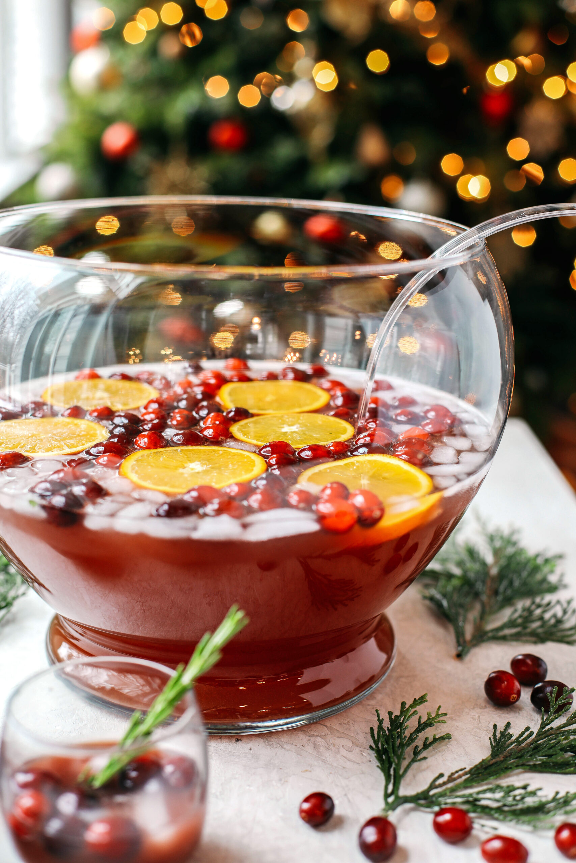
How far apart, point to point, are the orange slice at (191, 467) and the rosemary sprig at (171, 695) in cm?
12.8 centimeters.
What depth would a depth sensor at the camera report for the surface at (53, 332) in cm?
61.4 centimeters.
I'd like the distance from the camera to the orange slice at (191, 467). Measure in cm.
56.8 centimeters.
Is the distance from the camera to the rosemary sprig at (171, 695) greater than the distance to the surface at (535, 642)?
No.
